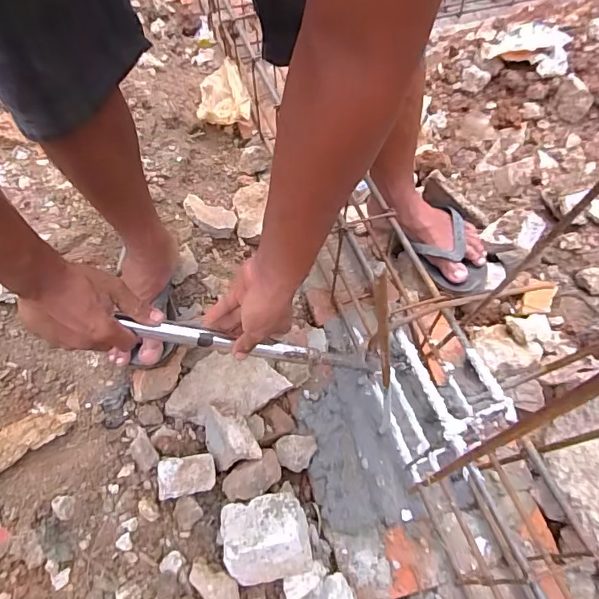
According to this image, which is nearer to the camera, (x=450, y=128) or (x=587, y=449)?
(x=587, y=449)

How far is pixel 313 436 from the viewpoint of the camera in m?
0.71

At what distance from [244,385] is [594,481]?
0.46 meters

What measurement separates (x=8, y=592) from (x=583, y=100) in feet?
3.71

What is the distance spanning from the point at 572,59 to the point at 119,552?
3.553ft

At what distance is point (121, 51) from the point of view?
482 mm

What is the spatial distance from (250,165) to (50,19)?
633mm

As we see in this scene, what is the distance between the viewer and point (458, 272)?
0.80 metres

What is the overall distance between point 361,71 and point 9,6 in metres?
0.29

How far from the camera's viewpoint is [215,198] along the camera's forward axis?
38.26 inches

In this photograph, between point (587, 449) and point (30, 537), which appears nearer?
point (30, 537)

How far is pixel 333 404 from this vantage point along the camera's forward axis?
73.5cm

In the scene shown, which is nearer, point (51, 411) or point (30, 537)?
point (30, 537)

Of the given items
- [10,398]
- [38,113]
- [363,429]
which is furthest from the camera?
[363,429]

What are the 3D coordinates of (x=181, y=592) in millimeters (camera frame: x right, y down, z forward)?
(-146, 359, 568)

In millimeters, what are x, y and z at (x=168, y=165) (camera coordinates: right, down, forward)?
(-255, -259, 900)

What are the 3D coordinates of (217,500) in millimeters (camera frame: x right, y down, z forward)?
(-115, 278, 648)

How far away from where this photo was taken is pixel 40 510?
562 millimetres

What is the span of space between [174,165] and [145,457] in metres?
0.56

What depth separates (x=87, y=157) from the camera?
537mm

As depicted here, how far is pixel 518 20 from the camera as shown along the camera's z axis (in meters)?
0.99

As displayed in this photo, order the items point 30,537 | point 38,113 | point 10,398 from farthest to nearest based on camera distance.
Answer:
point 10,398
point 30,537
point 38,113

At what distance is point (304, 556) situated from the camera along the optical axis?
1.885 ft
